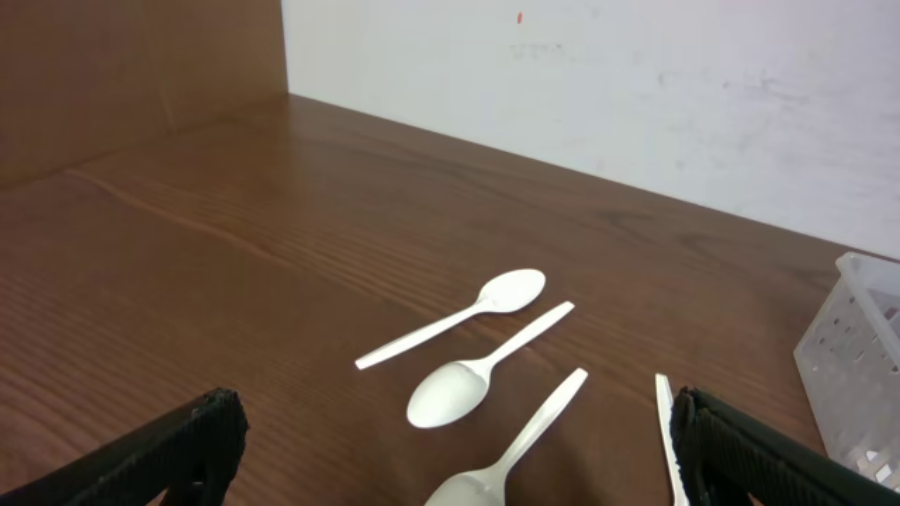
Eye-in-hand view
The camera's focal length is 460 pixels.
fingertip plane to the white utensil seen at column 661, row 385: 17.5 centimetres
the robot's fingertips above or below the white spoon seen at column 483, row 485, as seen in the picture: above
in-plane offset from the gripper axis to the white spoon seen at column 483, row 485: 1.7 centimetres to the right, then 14.8 centimetres down
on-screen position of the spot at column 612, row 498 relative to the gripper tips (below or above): below
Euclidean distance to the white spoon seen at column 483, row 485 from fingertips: 17.7 centimetres
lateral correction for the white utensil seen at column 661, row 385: right
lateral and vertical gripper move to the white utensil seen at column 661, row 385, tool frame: 14.6 centimetres to the right, then 15.1 centimetres down
